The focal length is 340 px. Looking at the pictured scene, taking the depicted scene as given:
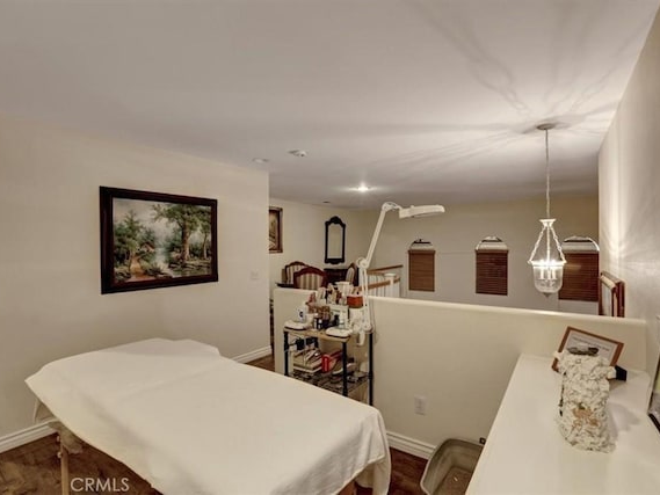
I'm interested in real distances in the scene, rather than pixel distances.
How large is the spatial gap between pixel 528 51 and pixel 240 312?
339cm

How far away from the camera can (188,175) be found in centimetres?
333

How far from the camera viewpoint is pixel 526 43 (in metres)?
1.42

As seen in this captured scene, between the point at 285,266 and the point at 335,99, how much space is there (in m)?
4.28

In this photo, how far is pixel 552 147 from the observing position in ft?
9.56

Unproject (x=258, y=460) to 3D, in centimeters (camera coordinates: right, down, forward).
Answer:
(-24, 71, 114)

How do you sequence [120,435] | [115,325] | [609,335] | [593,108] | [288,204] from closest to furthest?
[120,435]
[609,335]
[593,108]
[115,325]
[288,204]

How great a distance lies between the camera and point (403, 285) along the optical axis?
763cm

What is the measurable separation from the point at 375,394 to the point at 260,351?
6.31 ft

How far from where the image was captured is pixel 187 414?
4.68 feet

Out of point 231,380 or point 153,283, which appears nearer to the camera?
point 231,380

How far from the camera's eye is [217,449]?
47.3 inches

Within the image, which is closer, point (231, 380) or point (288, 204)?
point (231, 380)

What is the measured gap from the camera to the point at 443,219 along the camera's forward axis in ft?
22.9

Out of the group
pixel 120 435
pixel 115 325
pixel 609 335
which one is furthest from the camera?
pixel 115 325

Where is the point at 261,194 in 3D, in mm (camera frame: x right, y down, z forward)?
(-796, -624, 4004)

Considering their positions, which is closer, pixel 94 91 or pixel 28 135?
pixel 94 91

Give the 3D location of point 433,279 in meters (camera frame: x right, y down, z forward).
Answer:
(2.22, 0.70, 7.21)

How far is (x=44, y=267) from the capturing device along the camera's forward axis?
2.47 meters

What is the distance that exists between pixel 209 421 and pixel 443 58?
1870 millimetres

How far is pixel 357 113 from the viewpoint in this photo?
7.23 feet

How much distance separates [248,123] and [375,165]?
1549 mm

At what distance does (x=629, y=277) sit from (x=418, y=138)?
1.65 meters
